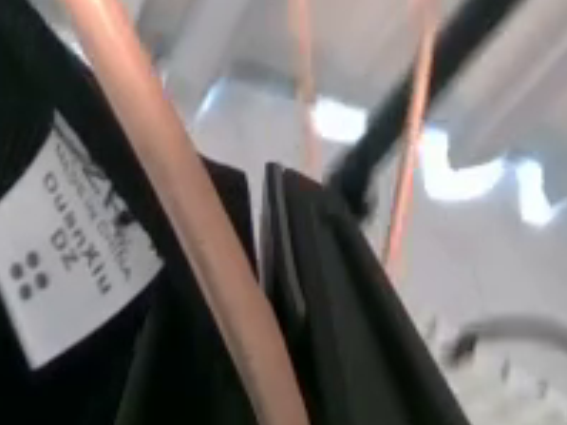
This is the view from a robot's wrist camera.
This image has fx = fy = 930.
Prompt: How far is pixel (428, 186) from me, looking through this camera, in metres? Answer in JSON.
Response: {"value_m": 1.58}

Prompt: Find the depth of pixel (463, 298). [metres] Answer in JSON.
Response: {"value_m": 1.51}

Prompt: Where along the depth axis is pixel (542, 86), counting from the camera, in metres? Answer in JSON.
Response: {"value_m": 1.50}

